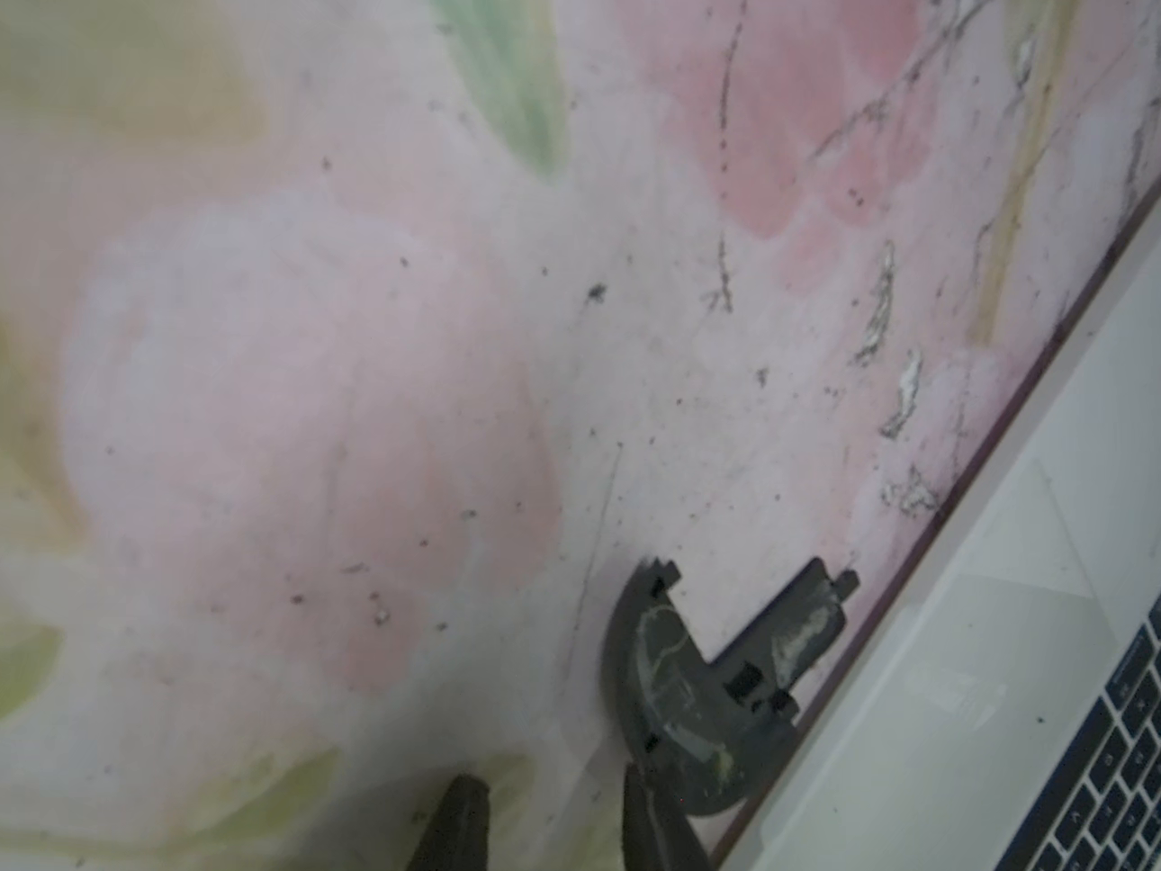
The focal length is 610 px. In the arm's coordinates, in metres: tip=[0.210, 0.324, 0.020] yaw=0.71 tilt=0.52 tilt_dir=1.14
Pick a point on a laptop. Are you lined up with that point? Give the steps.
Laptop: pixel (1004, 820)
Where the gripper would land: (531, 770)
Error right in the picture ≈ 0.132 m
Error up in the picture ≈ -0.053 m
Picture right, in the arm's axes = (cos(yaw), sin(yaw)) = (cos(0.71), sin(0.71)) = (0.758, 0.652)
Picture up, in the arm's axes = (-sin(yaw), cos(yaw)) = (-0.652, 0.758)
Move = error right × picture right + error up × picture up = 0.132 × (0.758, 0.652) + (-0.053) × (-0.652, 0.758) = (0.135, 0.046) m
Goal = tip + move = (0.210, 0.324) + (0.135, 0.046) = (0.345, 0.370) m
Distance to move = √(0.135² + 0.046²) = 0.143 m
Lined up (within 0.02 m)? 0.143 ≥ 0.02, so no
